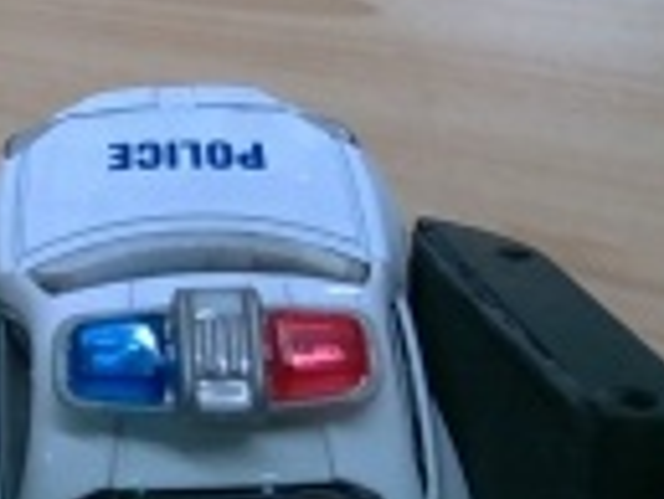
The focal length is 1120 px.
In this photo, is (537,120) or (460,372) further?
(537,120)

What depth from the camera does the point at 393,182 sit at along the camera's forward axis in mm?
225

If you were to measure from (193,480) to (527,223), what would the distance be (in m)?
0.150

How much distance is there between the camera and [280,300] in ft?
0.273

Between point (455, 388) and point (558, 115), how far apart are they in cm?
15.2

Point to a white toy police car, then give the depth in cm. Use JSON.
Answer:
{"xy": [198, 424], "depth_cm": 7.9}

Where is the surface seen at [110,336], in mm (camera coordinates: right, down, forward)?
(-16, 6, 79)

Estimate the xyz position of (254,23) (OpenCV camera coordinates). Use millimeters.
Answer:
(-17, -49, 245)

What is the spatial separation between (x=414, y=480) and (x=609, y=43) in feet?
0.599

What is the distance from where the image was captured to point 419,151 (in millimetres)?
229

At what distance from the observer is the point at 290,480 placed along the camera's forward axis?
80mm

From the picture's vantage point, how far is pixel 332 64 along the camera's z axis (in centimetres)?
24.0

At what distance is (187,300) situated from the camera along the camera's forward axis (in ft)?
0.260

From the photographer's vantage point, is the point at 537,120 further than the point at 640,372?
Yes

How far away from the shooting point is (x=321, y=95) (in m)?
0.235

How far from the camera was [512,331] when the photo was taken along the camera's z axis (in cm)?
8.6

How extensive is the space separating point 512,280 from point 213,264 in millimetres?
25
